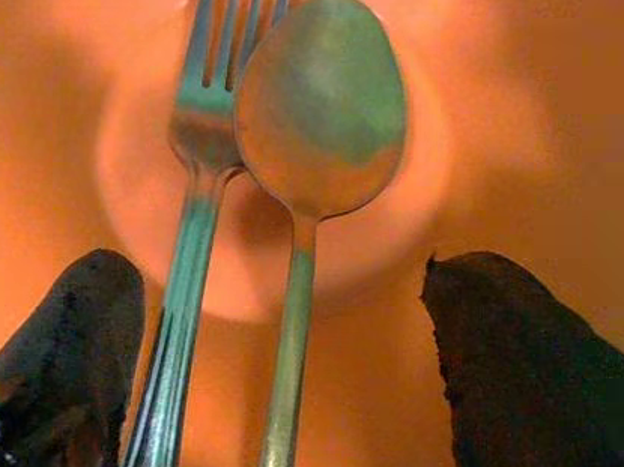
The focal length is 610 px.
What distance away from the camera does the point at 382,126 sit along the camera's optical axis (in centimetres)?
13.1

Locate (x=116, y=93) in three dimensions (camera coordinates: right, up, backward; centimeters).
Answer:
(-4.7, 3.4, -14.2)

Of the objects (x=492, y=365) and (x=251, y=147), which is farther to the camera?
(x=251, y=147)

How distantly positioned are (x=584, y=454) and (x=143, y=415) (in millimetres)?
66

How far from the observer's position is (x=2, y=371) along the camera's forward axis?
65 mm

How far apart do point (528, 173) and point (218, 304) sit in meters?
0.071

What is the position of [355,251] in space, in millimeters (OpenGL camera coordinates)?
(9, -4, -137)

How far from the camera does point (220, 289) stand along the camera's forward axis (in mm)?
132

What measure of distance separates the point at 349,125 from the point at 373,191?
1.5cm

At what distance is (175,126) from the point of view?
0.136 m

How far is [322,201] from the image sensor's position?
0.126m

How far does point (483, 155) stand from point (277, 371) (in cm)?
7.0

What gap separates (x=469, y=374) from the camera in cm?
8.9

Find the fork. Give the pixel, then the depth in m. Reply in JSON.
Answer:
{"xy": [200, 146], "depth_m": 0.134}

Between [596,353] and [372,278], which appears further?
[372,278]

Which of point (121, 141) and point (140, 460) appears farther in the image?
point (121, 141)

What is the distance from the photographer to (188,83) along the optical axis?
13.7 cm

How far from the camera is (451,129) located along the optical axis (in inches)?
5.68
